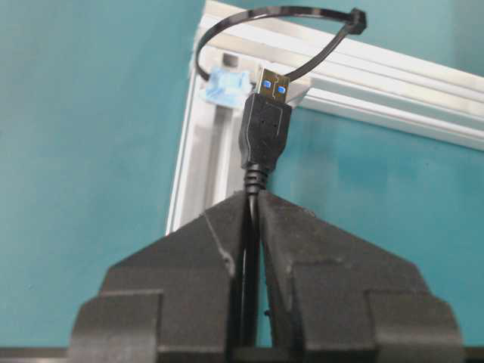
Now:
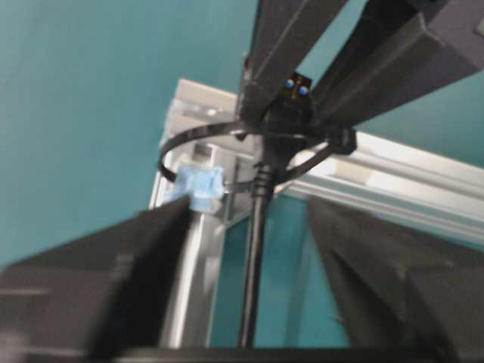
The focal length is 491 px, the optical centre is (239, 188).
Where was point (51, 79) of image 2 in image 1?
[90, 8]
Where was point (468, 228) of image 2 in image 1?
[470, 131]
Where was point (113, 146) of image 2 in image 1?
[149, 65]
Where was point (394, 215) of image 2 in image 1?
[402, 121]
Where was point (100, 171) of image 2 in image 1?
[139, 86]
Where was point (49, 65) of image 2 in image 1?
out of view
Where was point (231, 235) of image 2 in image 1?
hidden
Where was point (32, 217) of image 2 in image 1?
[83, 124]
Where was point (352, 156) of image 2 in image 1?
[362, 64]
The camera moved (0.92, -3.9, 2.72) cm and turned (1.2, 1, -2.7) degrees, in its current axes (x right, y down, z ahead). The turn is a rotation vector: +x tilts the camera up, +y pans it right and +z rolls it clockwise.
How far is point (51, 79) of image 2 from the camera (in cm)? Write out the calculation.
In image 1: (90, 8)
Lens distortion: small
Without the rotation = (90, 8) rotated by (-1.2, -1, 2.7) degrees = (90, 12)
Disparity in y = 12 − 79 = -67 px
Pixels from centre = 12 − 188 = -176 px
Depth = (focal length × move down − pixels from centre × move ahead) / disparity = (491 × (-3.9) − (-176) × 2.72) / (-67) = (-1914.9 − (-478.72)) / (-67) = -1436.18 / (-67) = 21.4 cm
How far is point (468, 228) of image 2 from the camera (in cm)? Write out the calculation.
In image 1: (470, 131)
Lens distortion: small
Without the rotation = (470, 131) rotated by (-1.2, -1, 2.7) degrees = (461, 152)
Disparity in y = 152 − 228 = -76 px
Pixels from centre = 152 − 188 = -36 px
Depth = (focal length × move down − pixels from centre × move ahead) / disparity = (491 × (-3.9) − (-36) × 2.72) / (-76) = (-1914.9 − (-97.92)) / (-76) = -1816.98 / (-76) = 23.9 cm
